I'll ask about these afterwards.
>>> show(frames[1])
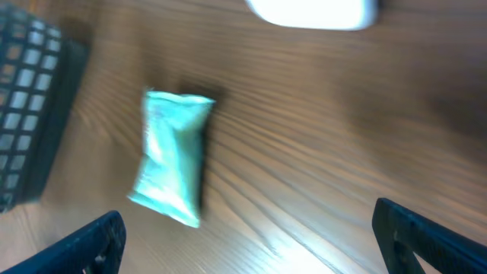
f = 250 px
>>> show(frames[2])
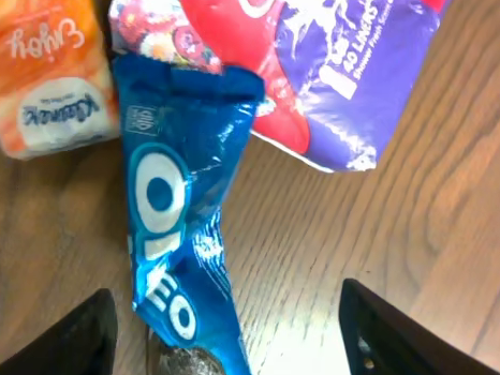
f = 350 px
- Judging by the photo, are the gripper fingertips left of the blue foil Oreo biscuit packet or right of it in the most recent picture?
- right
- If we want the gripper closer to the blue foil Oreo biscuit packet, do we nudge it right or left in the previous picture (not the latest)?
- left
